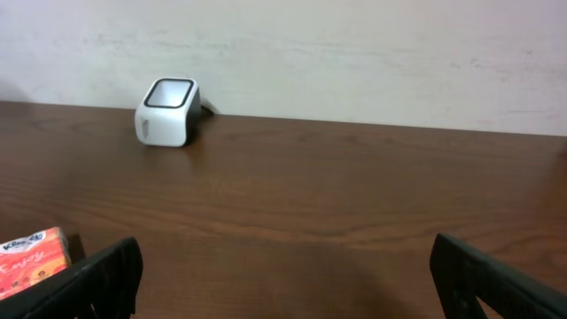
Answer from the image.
### How far is the orange box @ (34, 257) laterally from where the fingertips are (inches)?
Left 8.7 inches.

### Range to the orange box @ (34, 257) (inches)?
10.0 inches.

